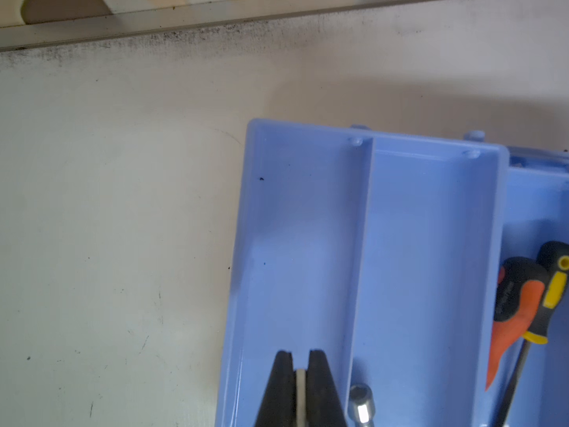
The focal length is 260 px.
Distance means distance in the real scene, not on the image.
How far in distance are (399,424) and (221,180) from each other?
0.224 meters

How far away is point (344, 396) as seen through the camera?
0.410 ft

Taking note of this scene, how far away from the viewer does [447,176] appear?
136mm

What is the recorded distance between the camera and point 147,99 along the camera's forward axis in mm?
275

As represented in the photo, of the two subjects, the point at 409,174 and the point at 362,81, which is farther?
the point at 362,81

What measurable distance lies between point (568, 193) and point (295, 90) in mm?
225

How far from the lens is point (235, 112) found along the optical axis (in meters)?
0.266

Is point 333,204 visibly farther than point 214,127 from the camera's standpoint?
No

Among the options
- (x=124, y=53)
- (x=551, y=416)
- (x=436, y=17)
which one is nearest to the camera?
(x=551, y=416)

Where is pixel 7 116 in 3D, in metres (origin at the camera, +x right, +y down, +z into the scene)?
(-0.281, -0.092, 0.289)

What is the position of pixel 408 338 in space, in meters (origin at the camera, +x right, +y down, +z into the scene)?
(0.067, 0.063, 0.137)

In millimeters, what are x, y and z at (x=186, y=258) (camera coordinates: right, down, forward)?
(-96, 41, 267)

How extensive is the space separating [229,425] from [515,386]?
18.3 centimetres

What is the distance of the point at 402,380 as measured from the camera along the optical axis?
137mm

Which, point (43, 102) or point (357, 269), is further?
point (43, 102)

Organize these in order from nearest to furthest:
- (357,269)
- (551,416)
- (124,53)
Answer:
(357,269) < (551,416) < (124,53)

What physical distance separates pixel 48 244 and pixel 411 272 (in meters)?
0.337

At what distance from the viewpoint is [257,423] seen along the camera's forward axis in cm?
6.3

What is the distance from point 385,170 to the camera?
0.140 metres

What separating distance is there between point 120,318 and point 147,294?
0.036m

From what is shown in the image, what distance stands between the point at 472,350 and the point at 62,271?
0.351 metres

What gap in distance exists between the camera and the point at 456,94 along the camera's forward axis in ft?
0.807

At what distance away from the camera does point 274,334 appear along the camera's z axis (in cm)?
14.3
